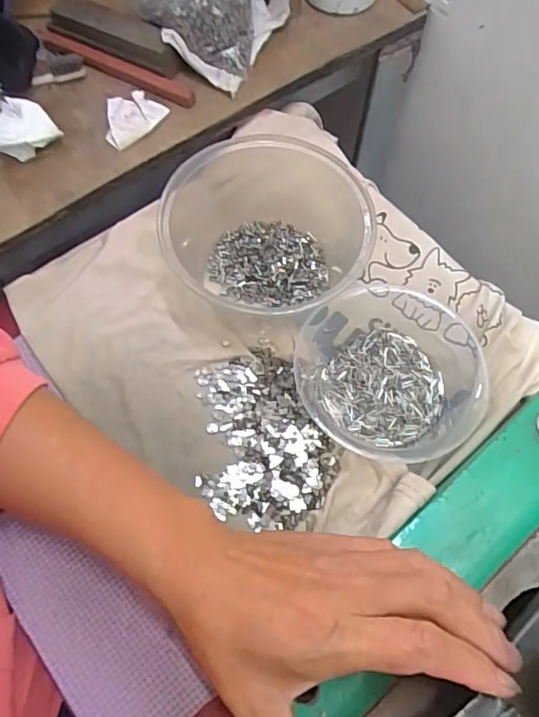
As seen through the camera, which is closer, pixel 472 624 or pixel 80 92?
pixel 472 624

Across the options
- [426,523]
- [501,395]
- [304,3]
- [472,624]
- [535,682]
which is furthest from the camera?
[304,3]

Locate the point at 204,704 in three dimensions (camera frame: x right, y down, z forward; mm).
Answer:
(-37, 200, 324)

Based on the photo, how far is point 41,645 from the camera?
0.336 meters

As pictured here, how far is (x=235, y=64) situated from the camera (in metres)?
0.446

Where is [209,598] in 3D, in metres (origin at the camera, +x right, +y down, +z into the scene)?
(-0.026, 0.107, 0.246)

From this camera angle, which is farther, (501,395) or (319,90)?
(319,90)

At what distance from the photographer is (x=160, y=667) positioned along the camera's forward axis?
1.081ft

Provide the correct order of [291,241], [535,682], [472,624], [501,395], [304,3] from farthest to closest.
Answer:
[304,3] → [291,241] → [501,395] → [535,682] → [472,624]

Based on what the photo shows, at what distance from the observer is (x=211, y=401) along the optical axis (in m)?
0.381

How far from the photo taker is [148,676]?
12.94 inches

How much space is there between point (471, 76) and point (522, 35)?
0.059 m

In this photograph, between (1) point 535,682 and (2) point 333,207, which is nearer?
(1) point 535,682

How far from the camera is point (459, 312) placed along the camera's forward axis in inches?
16.17

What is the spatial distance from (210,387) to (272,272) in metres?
0.105

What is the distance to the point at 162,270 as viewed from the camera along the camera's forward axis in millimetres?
418

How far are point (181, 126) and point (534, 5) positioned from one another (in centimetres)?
31.3

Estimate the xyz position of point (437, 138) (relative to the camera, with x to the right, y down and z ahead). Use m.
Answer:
(0.189, -0.247, 0.586)

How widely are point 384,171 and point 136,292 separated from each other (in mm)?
387

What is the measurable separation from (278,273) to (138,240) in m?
0.115

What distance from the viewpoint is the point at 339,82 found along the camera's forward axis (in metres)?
0.508

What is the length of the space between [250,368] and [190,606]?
17.5 cm

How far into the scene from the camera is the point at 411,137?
1.970 feet
